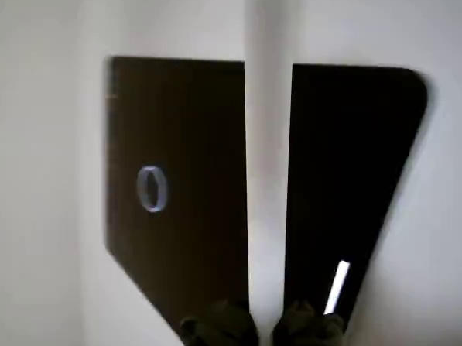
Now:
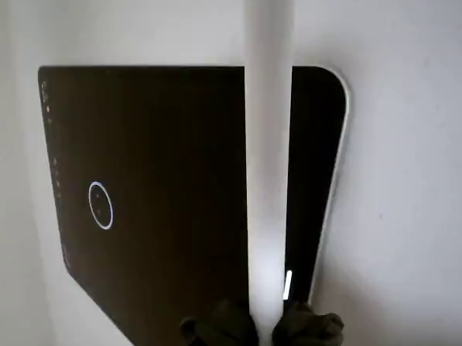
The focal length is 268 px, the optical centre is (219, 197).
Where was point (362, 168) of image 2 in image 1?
[432, 166]
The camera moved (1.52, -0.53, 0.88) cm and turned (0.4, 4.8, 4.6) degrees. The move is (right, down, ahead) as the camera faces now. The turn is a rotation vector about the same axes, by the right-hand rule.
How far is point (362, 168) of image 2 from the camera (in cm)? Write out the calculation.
In image 1: (432, 166)
Lens distortion: small
Without the rotation = (432, 166) rotated by (-0.4, -4.8, -4.6) degrees = (395, 155)
Parallax in x = 395 - 362 = 33 px
Pixels from centre = 395 - 219 = 176 px
Depth = (focal length * move right - pixels from centre * move ahead) / parallax = (268 * 1.52 - 176 * 0.88) / 33 = (407.36 - 154.88) / 33 = 252.48 / 33 = 7.7 cm
